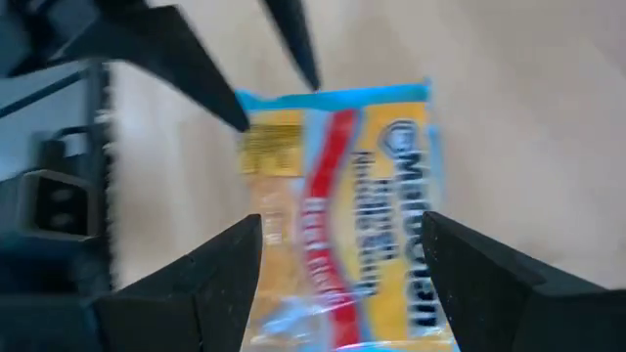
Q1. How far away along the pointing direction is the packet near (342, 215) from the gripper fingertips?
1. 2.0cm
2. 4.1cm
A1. 2

